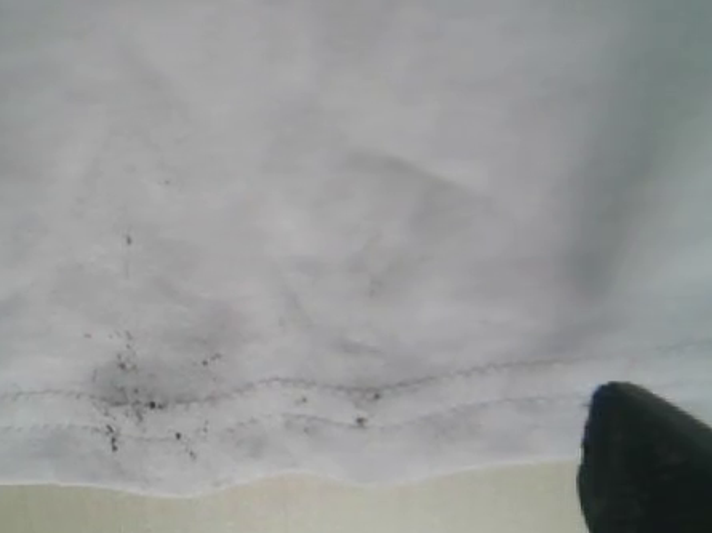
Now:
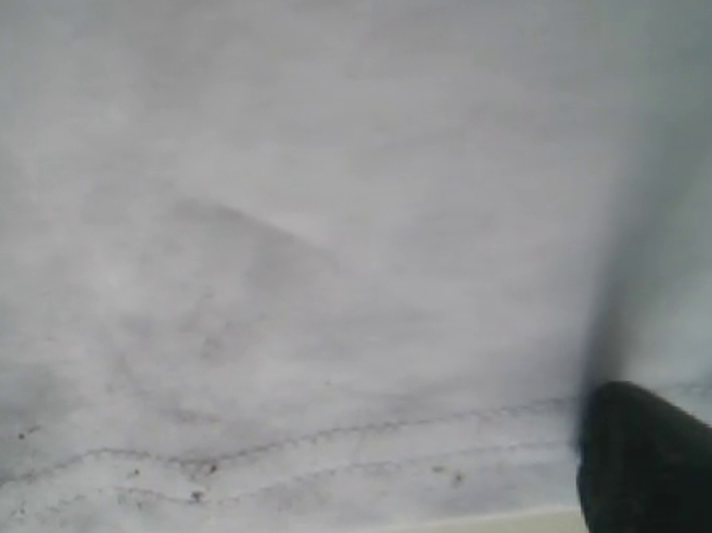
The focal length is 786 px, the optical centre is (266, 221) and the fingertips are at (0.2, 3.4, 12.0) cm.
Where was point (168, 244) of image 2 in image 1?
[338, 191]
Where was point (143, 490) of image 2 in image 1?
[309, 416]
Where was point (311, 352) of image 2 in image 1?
[466, 293]
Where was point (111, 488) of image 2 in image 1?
[279, 415]
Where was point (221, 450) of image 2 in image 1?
[383, 381]
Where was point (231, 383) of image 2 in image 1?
[393, 320]
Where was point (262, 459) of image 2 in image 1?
[421, 390]
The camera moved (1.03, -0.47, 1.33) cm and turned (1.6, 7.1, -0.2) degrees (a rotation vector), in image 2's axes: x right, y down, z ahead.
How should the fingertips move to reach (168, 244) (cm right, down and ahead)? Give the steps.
Match in image 1: (338, 191)
Lens distortion: small
Without the rotation = (338, 191) rotated by (-1.6, -7.1, 0.2) degrees = (240, 213)
Disparity in x = 240 - 168 = 72 px
Pixels from centre = 240 - 266 = -26 px
Depth = (focal length * move right - pixels from centre * move ahead) / disparity = (786 * 1.03 - (-26) * 1.33) / 72 = (809.58 - (-34.58)) / 72 = 844.16 / 72 = 11.7 cm
Right of the camera = (x - centre x) * depth / focal length = (168 - 266) * 11.7 / 786 = -1.5 cm
Down from the camera = (y - centre y) * depth / focal length = (244 - 221) * 11.7 / 786 = 0.3 cm
Offset = (right, down, depth) - fingertips = (-1.5, 0.3, 11.7) - (0.2, 3.4, 12.0) = (-1.7, -3.1, -0.3) cm
Between the fingers? no
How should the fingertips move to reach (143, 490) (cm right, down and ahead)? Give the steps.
Match in image 1: (309, 416)
Lens distortion: small
Without the rotation = (309, 416) rotated by (-1.6, -7.1, 0.2) degrees = (211, 440)
Disparity in x = 211 - 143 = 68 px
Pixels from centre = 211 - 266 = -55 px
Depth = (focal length * move right - pixels from centre * move ahead) / disparity = (786 * 1.03 - (-55) * 1.33) / 68 = (809.58 - (-73.15)) / 68 = 882.73 / 68 = 13.0 cm
Right of the camera = (x - centre x) * depth / focal length = (143 - 266) * 13.0 / 786 = -2.0 cm
Down from the camera = (y - centre y) * depth / focal length = (490 - 221) * 13.0 / 786 = 4.4 cm
Offset = (right, down, depth) - fingertips = (-2.0, 4.4, 13.0) - (0.2, 3.4, 12.0) = (-2.2, 1.0, 1.0) cm
Between the fingers? maybe
